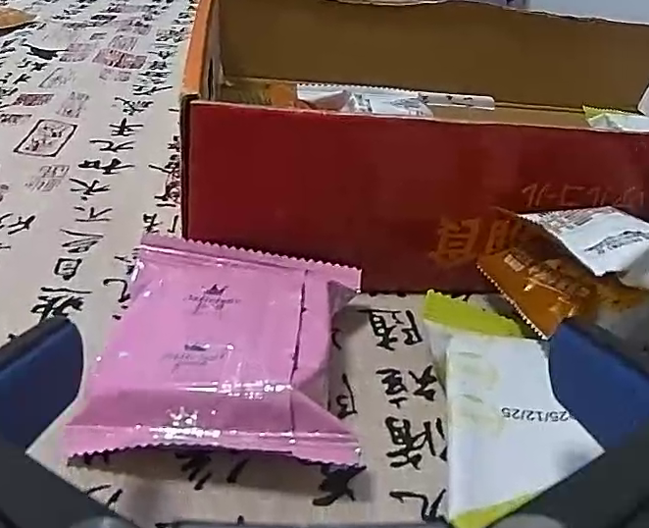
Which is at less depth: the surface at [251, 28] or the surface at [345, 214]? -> the surface at [345, 214]
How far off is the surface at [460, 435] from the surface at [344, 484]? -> roughly 3 centimeters
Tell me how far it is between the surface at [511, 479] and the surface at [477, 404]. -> roughly 3 centimeters
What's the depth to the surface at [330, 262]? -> roughly 26 centimeters
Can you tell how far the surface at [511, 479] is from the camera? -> roughly 17 centimeters
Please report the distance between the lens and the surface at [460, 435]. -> roughly 18 centimeters
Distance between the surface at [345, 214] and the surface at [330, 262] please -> roughly 2 centimeters
